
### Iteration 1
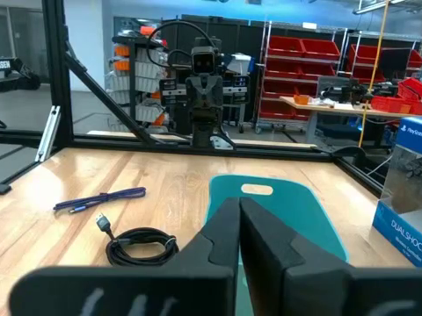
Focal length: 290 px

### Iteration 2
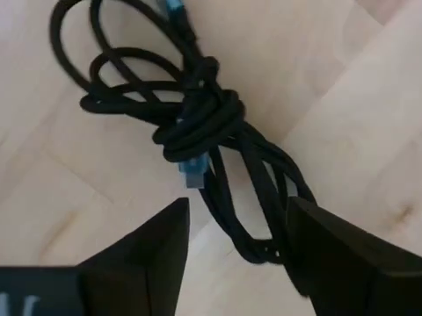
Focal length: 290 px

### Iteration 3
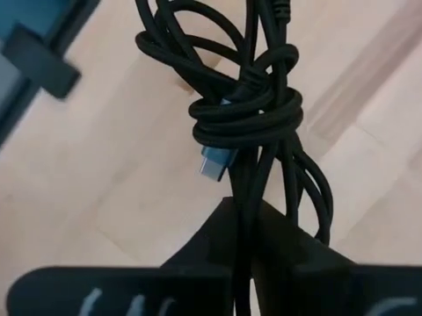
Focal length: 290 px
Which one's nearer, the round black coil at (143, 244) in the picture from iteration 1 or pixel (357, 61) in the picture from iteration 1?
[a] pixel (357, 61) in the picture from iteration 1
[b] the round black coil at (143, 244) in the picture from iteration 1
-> [b]
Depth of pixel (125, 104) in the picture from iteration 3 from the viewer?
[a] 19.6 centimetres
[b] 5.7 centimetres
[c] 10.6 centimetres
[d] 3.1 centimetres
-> [a]
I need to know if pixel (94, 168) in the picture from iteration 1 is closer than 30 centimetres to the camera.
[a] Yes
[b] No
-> [b]
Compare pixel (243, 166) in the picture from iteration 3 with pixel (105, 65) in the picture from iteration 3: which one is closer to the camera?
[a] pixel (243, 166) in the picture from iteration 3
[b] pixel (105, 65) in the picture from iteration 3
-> [a]
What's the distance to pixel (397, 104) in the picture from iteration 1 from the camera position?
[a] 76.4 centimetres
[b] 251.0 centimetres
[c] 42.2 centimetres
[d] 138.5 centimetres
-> [b]
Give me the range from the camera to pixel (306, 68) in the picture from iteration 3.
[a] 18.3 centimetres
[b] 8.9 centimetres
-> [a]
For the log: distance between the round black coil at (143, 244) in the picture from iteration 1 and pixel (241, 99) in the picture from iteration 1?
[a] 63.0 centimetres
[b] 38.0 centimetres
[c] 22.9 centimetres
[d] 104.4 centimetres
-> [b]
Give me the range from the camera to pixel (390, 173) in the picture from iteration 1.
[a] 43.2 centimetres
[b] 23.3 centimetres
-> [a]
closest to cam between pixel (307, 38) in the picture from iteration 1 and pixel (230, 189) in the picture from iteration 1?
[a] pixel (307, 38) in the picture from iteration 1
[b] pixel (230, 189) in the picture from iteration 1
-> [b]
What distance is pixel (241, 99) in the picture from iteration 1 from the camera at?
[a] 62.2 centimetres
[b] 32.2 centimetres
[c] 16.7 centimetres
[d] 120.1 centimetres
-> [a]
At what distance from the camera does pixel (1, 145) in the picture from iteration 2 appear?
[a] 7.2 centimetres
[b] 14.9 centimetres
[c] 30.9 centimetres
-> [b]
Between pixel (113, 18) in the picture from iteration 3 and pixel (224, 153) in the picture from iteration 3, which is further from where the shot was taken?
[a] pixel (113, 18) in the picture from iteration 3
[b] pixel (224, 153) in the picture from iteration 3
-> [a]
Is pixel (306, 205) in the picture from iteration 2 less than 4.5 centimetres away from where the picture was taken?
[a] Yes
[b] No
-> [b]
